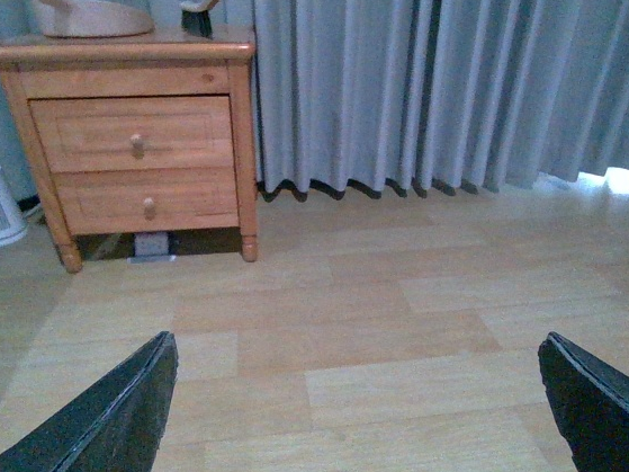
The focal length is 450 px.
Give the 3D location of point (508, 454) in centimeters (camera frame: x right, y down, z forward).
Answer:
(30.1, 34.0, 67.9)

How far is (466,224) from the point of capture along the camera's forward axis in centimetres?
131.7

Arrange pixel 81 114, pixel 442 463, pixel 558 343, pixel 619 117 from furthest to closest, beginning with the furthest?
1. pixel 619 117
2. pixel 81 114
3. pixel 442 463
4. pixel 558 343

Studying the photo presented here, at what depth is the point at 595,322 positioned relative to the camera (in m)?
0.950

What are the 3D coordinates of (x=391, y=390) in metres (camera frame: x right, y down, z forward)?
(0.139, 0.279, 0.801)

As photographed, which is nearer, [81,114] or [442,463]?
[442,463]

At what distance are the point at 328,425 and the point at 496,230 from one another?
0.820 metres

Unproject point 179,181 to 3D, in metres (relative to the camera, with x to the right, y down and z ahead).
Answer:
(-0.311, -0.124, 1.037)

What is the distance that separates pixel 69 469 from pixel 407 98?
130.4 cm

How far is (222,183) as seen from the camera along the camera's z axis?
105.2cm

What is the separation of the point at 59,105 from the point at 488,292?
1.020m

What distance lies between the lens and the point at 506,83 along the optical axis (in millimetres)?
1236

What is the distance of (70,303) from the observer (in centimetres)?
100.2

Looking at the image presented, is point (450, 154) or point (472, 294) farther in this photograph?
point (450, 154)

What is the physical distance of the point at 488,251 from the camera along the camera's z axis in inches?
47.02

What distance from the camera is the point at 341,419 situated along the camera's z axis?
743mm

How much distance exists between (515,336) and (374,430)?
15.51 inches

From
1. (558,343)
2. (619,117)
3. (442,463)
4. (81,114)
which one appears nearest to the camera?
(558,343)

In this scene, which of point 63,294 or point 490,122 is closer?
point 63,294

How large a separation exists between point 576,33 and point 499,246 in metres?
0.587

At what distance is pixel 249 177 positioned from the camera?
1056 mm

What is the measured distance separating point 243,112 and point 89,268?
560 mm

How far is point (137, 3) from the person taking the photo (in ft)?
3.488
